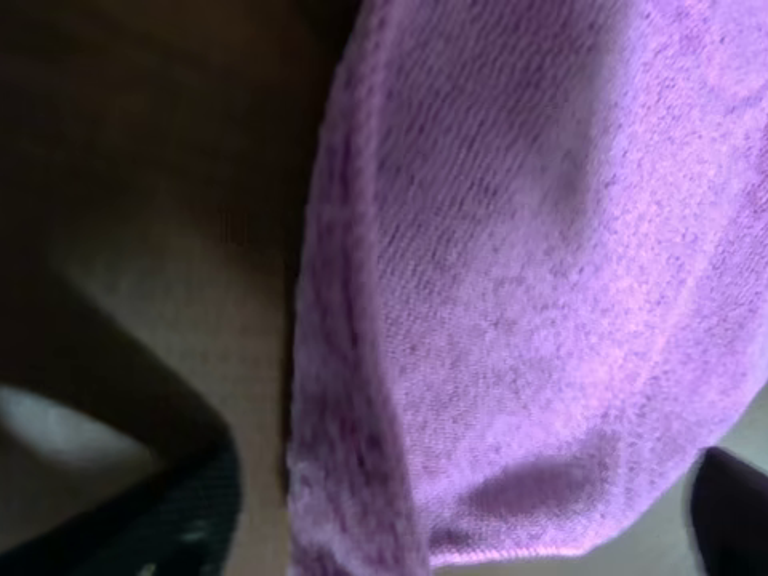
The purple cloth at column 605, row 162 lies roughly 0.083 meters from the fingertips.
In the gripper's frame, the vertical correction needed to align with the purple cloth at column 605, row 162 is 0.043 meters up.
